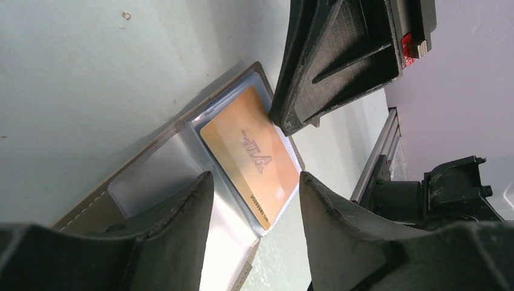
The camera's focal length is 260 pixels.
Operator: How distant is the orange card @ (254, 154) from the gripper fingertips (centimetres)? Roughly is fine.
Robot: 3
